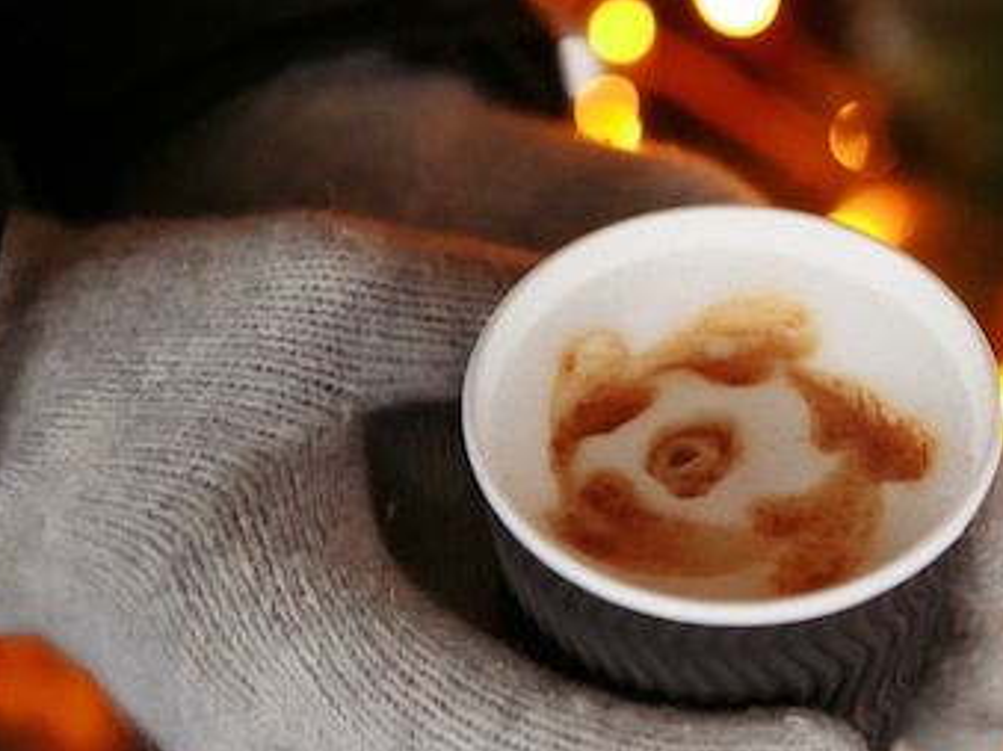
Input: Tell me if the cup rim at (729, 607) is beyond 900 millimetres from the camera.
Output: nope
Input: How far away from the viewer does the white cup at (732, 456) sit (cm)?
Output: 47.4
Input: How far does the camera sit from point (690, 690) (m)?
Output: 0.462
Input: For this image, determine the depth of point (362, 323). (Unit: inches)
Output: 19.3
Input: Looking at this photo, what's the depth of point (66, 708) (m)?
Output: 0.790
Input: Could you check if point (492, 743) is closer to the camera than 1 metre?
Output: yep
